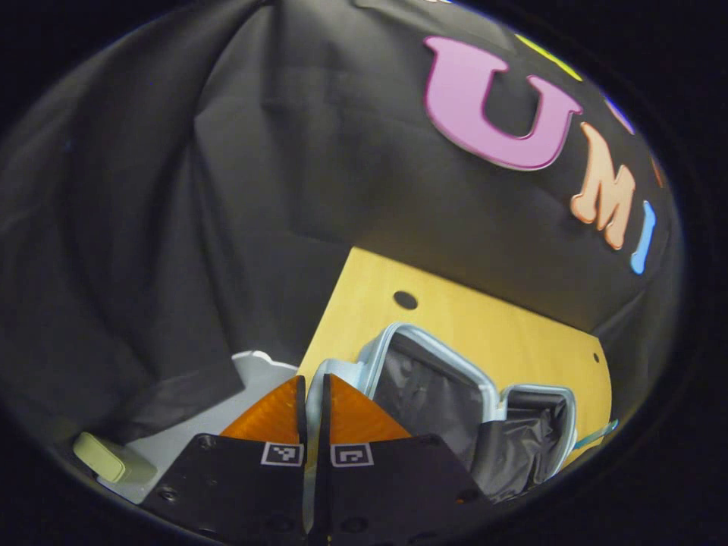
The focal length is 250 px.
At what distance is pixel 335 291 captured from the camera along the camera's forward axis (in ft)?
1.472

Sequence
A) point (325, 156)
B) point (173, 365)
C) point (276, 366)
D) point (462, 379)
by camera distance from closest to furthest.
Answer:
point (462, 379), point (325, 156), point (173, 365), point (276, 366)

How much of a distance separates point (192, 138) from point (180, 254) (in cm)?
30.7

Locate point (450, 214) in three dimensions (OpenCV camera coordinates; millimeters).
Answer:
(183, -135, 472)

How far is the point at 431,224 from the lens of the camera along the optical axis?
0.494 meters

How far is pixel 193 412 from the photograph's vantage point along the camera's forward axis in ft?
2.023

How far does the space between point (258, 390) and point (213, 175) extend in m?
0.935

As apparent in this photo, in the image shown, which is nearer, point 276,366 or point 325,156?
point 325,156

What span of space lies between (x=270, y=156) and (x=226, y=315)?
59.5 cm

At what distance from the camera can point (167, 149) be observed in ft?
0.955

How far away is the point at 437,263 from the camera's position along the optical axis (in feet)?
1.833

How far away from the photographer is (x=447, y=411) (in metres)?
0.251

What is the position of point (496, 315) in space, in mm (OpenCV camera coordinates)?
(330, 114, 526)

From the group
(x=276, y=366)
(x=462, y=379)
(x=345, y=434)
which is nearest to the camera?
(x=345, y=434)

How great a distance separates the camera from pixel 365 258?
21.78 inches

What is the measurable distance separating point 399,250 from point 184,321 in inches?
23.92

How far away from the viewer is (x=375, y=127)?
14.62 inches

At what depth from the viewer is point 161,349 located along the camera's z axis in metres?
0.470

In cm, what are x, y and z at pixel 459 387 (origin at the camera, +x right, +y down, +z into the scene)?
(13.9, 17.3, 28.3)

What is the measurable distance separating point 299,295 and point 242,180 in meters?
0.400

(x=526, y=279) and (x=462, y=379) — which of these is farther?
(x=526, y=279)

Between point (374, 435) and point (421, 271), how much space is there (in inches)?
20.57

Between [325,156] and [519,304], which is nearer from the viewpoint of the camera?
[325,156]
